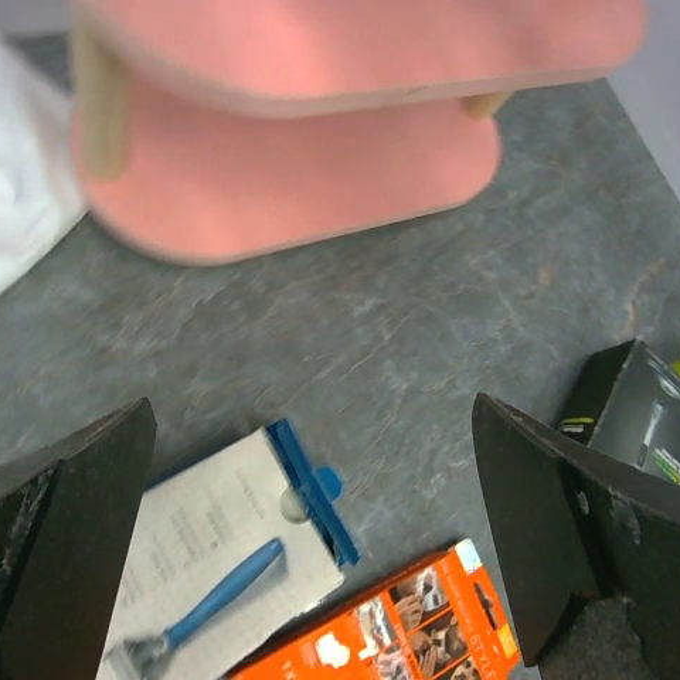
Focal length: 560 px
L/R of the box @ (629, 410) w.r.t. gripper: Right.
the box @ (629, 410) approach-axis distance ahead of gripper: 17.0 cm.
